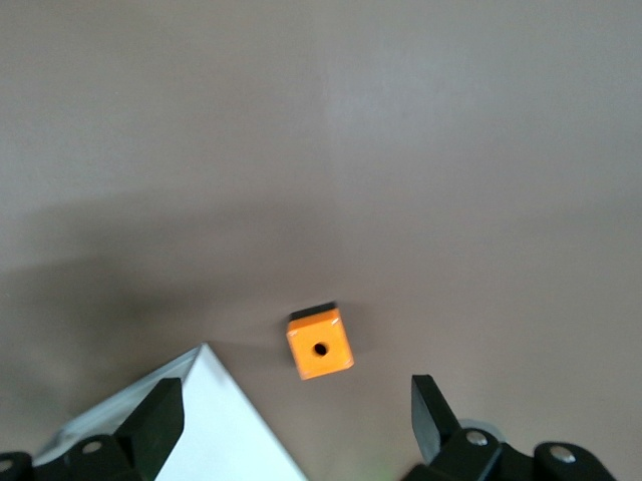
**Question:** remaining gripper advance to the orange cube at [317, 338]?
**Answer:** About 0.354 meters, forward only.

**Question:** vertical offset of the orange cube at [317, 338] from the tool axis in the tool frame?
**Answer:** Shift 0.113 meters down.

